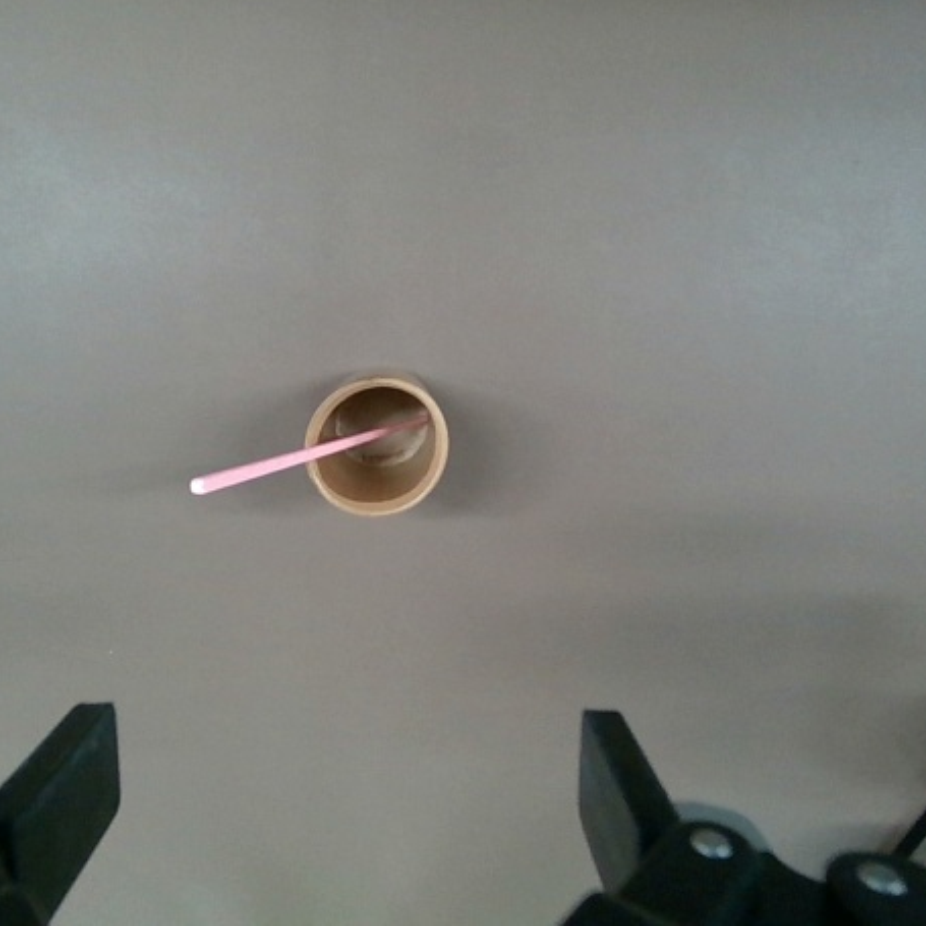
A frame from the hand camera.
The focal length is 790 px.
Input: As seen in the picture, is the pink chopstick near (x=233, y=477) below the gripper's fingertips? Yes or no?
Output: no
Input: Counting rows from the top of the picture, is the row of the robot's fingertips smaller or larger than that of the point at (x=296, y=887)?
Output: smaller
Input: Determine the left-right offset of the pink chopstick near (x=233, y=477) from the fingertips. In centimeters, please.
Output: 7.2 cm to the left
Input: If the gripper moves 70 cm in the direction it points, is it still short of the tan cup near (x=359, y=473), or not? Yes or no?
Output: no
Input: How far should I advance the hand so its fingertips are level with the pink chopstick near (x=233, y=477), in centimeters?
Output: approx. 22.5 cm
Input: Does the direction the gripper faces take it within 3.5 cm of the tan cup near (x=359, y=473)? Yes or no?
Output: yes
